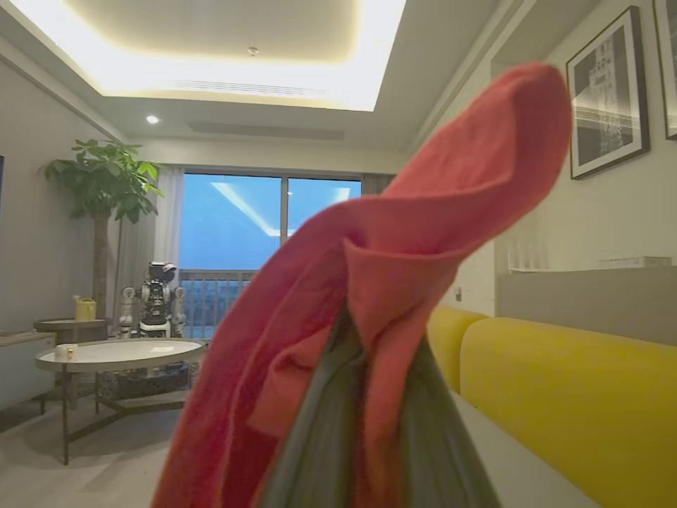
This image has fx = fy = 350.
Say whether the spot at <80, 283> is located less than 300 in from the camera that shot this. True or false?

true

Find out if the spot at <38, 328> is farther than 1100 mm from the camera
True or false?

true

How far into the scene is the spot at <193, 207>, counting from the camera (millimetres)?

It's 4116 mm away.

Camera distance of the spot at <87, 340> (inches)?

Somewhere near 100.3 in.

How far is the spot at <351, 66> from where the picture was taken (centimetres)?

Approximately 285.4 cm.

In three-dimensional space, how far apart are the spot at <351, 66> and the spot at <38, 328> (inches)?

The distance is about 116.2 in.

